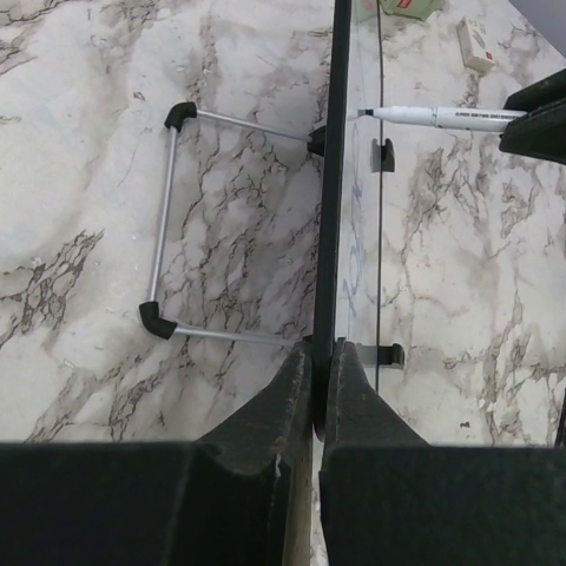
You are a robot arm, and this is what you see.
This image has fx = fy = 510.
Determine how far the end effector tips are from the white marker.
About 14.1 centimeters straight-line.
